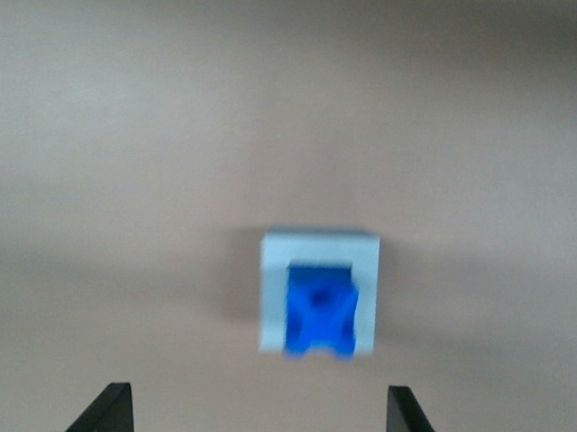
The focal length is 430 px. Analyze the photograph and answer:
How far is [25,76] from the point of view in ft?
1.303

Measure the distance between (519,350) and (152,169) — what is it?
39.2 centimetres

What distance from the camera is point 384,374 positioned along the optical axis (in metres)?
0.416

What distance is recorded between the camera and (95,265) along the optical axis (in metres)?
0.410

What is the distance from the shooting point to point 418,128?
39.6 centimetres

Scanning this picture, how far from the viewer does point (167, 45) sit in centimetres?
39.3

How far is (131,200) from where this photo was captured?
405mm

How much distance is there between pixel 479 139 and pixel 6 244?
454 mm

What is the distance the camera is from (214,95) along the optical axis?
1.300 ft

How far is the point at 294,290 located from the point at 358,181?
150 mm

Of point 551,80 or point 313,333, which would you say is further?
point 551,80

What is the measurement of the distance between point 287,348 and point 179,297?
0.535 ft

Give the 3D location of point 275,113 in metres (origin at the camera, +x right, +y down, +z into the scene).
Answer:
(-0.012, -0.092, 0.397)

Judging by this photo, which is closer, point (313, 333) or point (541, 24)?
point (313, 333)

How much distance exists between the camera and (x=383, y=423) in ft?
1.377

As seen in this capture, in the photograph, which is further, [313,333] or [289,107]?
[289,107]

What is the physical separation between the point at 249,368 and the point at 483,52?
0.366m

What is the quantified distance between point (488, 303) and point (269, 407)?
0.237m

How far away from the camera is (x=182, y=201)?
40.4 cm

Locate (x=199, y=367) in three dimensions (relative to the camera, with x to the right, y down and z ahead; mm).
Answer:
(-87, 149, 418)

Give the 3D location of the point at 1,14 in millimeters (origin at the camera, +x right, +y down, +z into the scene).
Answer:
(-255, -179, 393)
